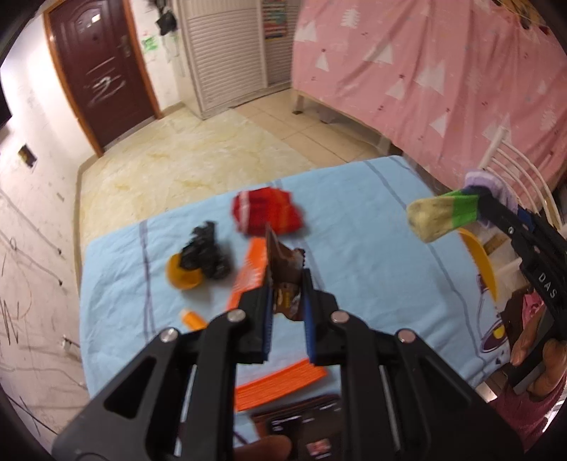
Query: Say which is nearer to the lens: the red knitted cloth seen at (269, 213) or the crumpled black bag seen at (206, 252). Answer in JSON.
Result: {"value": "crumpled black bag"}
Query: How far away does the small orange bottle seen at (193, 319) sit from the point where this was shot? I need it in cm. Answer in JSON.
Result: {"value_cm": 19.3}
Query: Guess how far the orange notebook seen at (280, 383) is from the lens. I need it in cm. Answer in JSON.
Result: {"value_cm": 15.4}
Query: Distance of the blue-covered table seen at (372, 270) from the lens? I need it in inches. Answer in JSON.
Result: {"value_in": 9.4}
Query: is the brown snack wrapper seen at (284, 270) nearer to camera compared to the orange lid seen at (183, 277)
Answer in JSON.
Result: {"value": true}
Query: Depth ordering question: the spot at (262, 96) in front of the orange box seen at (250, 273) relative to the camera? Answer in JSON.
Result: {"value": false}
